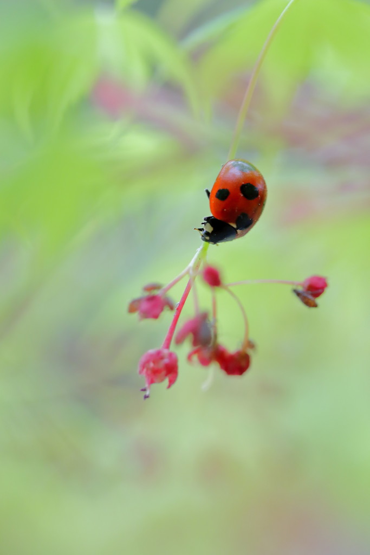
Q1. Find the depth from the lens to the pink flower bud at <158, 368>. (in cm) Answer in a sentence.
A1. The camera sees the pink flower bud at <158, 368> at a depth of 6.1 centimeters.

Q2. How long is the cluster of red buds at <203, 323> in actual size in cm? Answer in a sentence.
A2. The real-world length of the cluster of red buds at <203, 323> comes to approximately 1.6 centimeters.

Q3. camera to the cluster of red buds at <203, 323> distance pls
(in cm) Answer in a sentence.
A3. The cluster of red buds at <203, 323> sits 6.5 centimeters from the camera.

